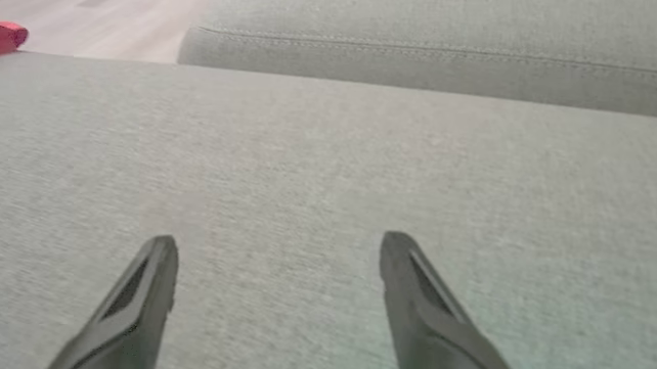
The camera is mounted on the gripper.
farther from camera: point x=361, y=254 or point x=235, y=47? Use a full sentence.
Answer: In terms of distance to the camera, between point x=361, y=254 and point x=235, y=47 the larger belongs to point x=235, y=47.
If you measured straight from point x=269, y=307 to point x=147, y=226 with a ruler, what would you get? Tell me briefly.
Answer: The estimated distance from point x=147, y=226 to point x=269, y=307 is 0.062 m.
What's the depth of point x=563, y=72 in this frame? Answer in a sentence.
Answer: The distance from the camera to point x=563, y=72 comes out to 0.416 m.
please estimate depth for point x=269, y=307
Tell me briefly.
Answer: The camera sees point x=269, y=307 at a depth of 0.147 m.
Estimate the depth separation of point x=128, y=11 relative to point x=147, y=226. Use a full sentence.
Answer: Taking point x=147, y=226 as the reference, point x=128, y=11 is farther away by 1.427 m.
